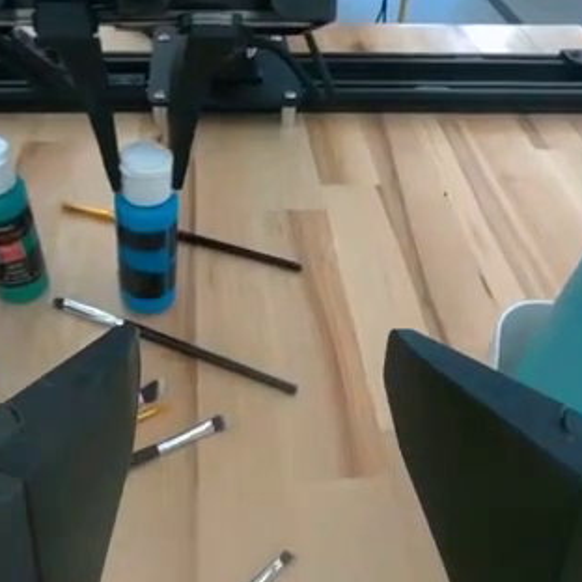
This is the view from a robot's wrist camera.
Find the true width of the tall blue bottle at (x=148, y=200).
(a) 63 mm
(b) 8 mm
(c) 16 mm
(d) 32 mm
(d) 32 mm
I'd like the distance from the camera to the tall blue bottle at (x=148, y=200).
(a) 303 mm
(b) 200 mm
(a) 303 mm
